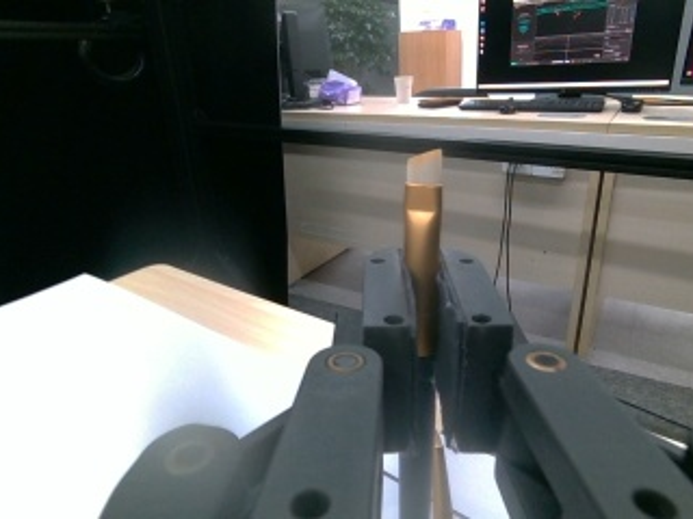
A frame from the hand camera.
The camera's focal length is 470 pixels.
I want to know how far pixel [332, 284] is from the gold-ended pencil @ [423, 254]. (in metres) Leave out the unit.
Answer:
2.0
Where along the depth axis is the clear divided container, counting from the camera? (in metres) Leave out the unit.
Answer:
no clear divided container in view
At what distance from the camera does pixel [557, 189] appear? (in metres) Leave out the unit.
Answer:
1.3
Check if pixel [460, 180] is closer to camera than pixel [273, 440]. Return a boolean.
Answer:
false
